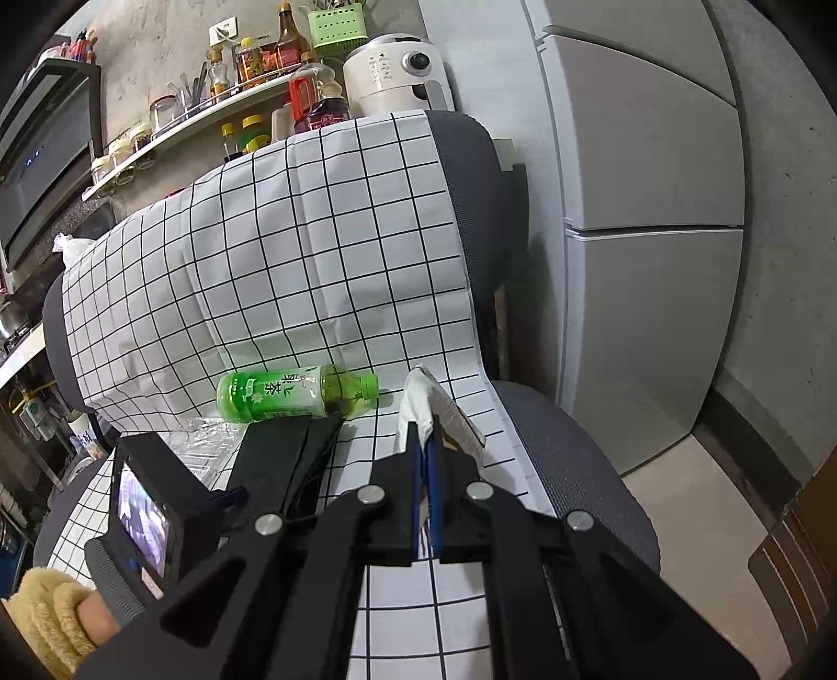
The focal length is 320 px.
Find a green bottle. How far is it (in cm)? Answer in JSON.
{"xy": [315, 391], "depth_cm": 34.9}
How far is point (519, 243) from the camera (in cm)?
50.1
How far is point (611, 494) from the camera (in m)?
0.208
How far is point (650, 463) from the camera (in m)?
0.651
